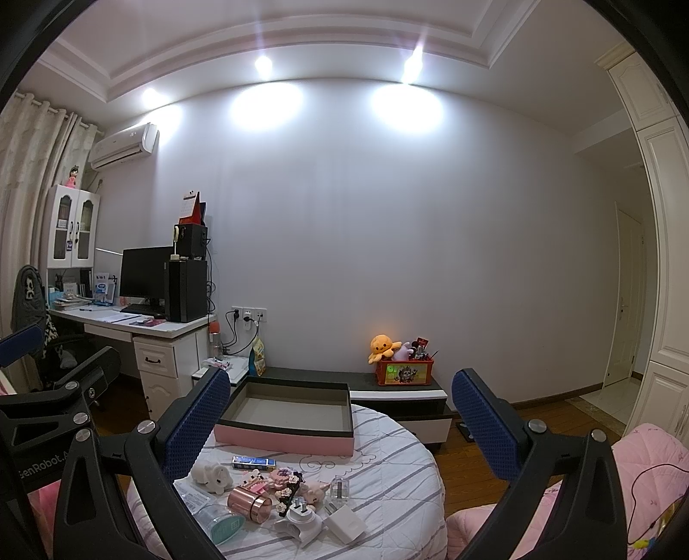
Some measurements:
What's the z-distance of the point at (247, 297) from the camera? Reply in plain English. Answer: The distance between the camera and the point at (247, 297) comes out to 1.62 m.
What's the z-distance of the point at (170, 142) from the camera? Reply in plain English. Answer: The distance between the camera and the point at (170, 142) comes out to 1.55 m.
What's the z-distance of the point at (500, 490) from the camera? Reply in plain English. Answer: The distance between the camera and the point at (500, 490) comes out to 0.87 m.
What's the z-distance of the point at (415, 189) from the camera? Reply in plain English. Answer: The distance between the camera and the point at (415, 189) comes out to 1.57 m.
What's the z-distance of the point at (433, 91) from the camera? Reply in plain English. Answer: The distance between the camera and the point at (433, 91) comes out to 1.51 m.
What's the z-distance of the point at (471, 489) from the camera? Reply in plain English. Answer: The distance between the camera and the point at (471, 489) comes out to 0.94 m.
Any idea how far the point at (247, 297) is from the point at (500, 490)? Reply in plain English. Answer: The estimated distance from the point at (500, 490) to the point at (247, 297) is 1.85 m.
